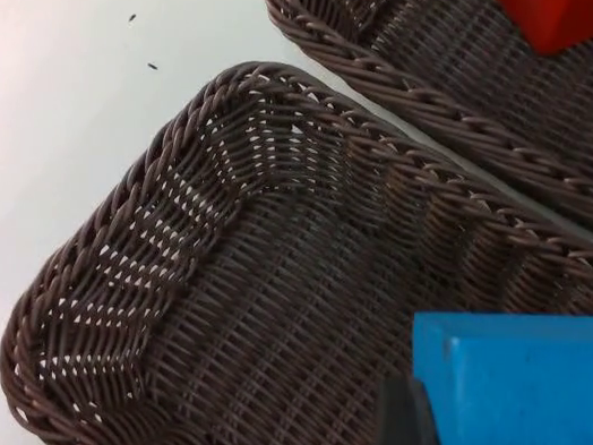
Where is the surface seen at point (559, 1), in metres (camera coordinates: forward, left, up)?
(0.318, -0.120, 0.100)

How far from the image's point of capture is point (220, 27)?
0.41 m

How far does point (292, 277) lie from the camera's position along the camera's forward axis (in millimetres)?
336

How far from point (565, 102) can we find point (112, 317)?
0.24 metres

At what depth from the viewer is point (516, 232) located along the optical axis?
281mm

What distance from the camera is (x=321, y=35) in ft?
1.03

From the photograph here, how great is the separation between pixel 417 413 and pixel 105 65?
0.36 metres

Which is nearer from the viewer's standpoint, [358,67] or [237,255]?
[358,67]

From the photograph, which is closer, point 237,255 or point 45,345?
point 45,345

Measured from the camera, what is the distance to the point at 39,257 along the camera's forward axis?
0.37 meters

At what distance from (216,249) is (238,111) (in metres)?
0.07

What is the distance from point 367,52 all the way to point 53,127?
192mm

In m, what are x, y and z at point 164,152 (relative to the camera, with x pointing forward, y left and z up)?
(0.309, 0.059, 0.031)

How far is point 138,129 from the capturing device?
391 millimetres

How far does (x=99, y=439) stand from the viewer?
0.28 meters

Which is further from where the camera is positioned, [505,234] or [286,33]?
[286,33]

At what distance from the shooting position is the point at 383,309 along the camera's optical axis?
1.069 feet
